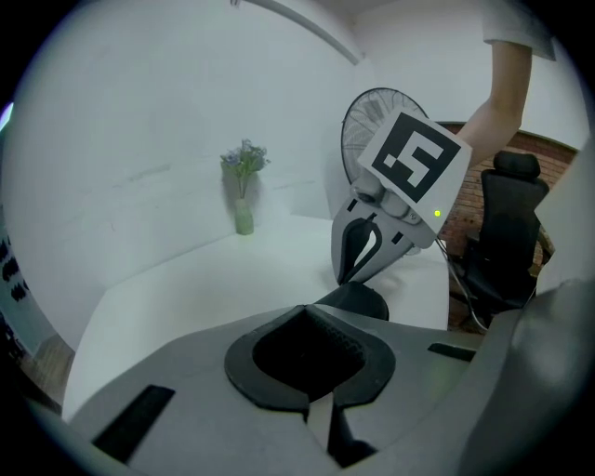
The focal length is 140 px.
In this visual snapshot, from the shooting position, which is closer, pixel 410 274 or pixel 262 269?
pixel 410 274

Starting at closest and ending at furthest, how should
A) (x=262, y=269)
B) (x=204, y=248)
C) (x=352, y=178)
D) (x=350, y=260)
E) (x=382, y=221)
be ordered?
(x=382, y=221) < (x=350, y=260) < (x=262, y=269) < (x=204, y=248) < (x=352, y=178)

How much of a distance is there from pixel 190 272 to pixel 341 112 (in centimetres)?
123.8

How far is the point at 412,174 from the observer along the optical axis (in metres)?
0.08

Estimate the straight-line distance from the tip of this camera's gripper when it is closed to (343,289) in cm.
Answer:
5.6

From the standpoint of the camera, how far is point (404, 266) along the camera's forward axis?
220 millimetres

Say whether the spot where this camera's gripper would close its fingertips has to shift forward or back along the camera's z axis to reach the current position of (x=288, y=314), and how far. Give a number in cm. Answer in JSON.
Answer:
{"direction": "back", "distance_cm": 1.8}

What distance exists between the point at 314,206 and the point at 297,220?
262mm

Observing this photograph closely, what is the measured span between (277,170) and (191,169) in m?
0.34

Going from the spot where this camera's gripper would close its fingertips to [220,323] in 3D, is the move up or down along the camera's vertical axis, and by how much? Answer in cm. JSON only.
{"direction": "down", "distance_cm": 6.9}

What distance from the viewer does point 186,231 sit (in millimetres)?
391

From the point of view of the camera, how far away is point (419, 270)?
7.97 inches

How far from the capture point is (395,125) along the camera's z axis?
8.1 centimetres

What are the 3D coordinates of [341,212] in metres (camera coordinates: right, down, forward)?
(0.052, -0.032, 0.173)

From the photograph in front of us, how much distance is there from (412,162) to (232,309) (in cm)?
27.5

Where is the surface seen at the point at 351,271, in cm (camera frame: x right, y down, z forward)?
(6.5, 4.3, 16.9)

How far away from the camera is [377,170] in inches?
4.15

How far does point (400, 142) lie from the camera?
0.273ft

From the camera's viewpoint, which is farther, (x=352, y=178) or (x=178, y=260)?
(x=352, y=178)

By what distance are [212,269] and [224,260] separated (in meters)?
0.04

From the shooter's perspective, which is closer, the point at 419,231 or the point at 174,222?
the point at 419,231

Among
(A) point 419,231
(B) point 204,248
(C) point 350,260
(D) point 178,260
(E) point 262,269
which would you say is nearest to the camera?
(A) point 419,231

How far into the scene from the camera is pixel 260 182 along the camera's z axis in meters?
0.54

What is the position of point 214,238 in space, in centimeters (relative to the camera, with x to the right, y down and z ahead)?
(-31.2, 0.2, 46.0)

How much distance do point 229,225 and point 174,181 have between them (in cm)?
24.0

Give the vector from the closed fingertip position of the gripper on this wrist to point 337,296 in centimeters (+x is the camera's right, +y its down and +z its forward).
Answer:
(3.1, 0.9, 3.1)

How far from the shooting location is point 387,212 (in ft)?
0.40
